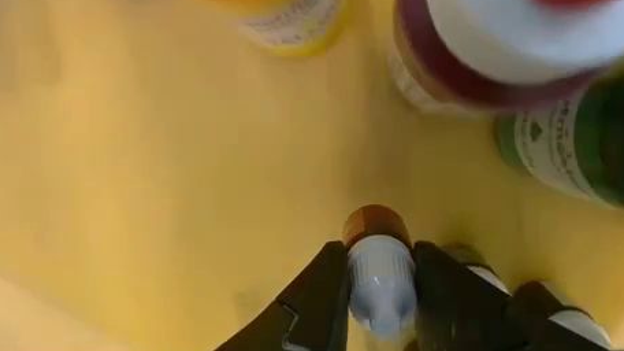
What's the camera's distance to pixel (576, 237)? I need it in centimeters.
Approximately 13.9cm

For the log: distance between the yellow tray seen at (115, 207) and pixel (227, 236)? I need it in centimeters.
Approximately 4.1cm

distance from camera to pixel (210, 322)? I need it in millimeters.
Approximately 160mm

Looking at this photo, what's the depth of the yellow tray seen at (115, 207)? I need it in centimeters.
Approximately 16.0cm

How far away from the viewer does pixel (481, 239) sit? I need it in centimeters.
Approximately 14.4cm

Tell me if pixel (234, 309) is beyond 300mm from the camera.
No

